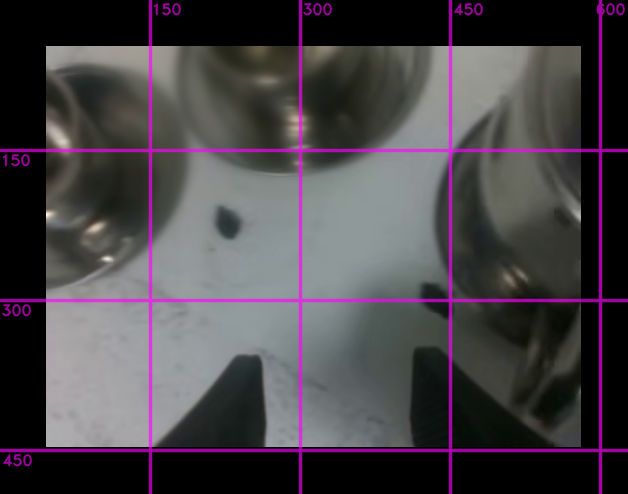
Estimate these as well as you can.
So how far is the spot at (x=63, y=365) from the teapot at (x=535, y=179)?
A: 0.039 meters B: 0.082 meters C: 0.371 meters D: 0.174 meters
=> D
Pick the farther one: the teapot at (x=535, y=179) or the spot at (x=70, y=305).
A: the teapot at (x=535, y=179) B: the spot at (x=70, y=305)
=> B
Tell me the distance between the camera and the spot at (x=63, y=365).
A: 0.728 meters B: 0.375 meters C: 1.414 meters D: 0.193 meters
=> D
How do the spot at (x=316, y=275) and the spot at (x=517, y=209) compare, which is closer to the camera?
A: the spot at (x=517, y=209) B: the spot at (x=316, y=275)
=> A
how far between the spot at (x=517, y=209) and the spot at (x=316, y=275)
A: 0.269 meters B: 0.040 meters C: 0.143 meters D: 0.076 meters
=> D
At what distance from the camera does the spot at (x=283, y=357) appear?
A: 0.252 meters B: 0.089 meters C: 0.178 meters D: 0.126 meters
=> C
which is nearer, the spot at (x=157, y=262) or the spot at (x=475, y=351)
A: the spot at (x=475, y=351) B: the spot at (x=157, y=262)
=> A
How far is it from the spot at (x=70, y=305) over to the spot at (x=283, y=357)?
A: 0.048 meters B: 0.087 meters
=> B
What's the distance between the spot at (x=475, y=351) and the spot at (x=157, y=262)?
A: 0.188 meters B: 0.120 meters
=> B
